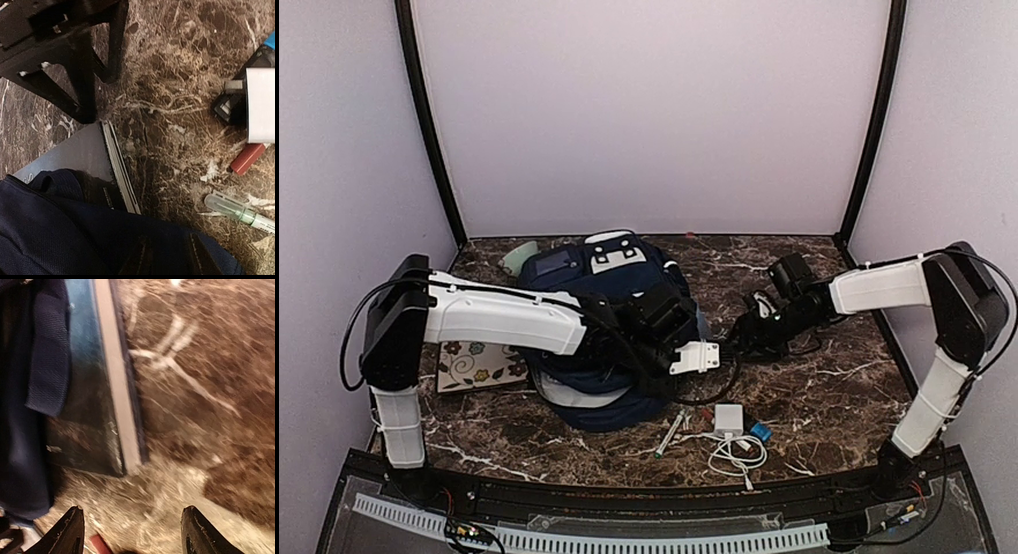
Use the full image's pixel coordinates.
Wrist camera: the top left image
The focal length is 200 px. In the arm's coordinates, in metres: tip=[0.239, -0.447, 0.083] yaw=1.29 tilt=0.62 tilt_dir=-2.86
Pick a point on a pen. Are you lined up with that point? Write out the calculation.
Pen: pixel (267, 220)
Where the gripper would land if lowered straight down: (199, 208)
Error right in the picture: about 0.058 m
Error up in the picture: about -0.007 m
Picture right, in the arm's axes = (cos(yaw), sin(yaw)) = (cos(1.29), sin(1.29)) = (0.277, 0.961)
Picture up, in the arm's axes = (-sin(yaw), cos(yaw)) = (-0.961, 0.277)
Move = error right * picture right + error up * picture up = 0.058 * (0.277, 0.961) + (-0.007) * (-0.961, 0.277) = (0.023, 0.054) m
New position = tip + move = (0.239, -0.447) + (0.023, 0.054) = (0.262, -0.393) m
Length of the move = sqrt(0.023^2 + 0.054^2) = 0.059 m
Lined up (within 0.02 m)? 0.059 >= 0.02, so no
